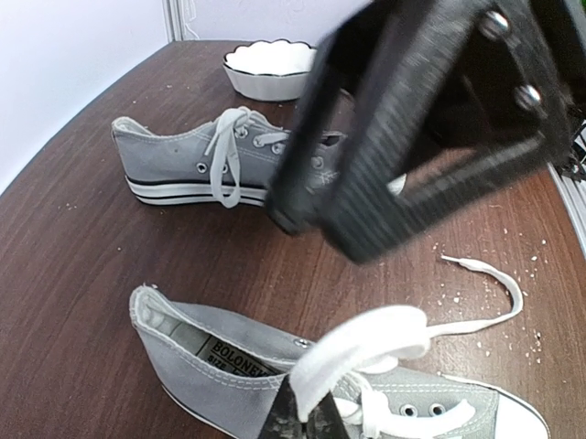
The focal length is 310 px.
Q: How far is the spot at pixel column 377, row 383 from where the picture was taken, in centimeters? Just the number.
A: 13.8
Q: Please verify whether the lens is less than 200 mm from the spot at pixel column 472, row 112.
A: Yes
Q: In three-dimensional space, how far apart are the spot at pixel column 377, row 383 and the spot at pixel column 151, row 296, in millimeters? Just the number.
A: 118
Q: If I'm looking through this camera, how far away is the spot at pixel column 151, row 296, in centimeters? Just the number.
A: 12.9
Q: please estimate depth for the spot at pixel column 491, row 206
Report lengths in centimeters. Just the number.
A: 27.9
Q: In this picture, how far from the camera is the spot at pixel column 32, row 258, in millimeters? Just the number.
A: 215
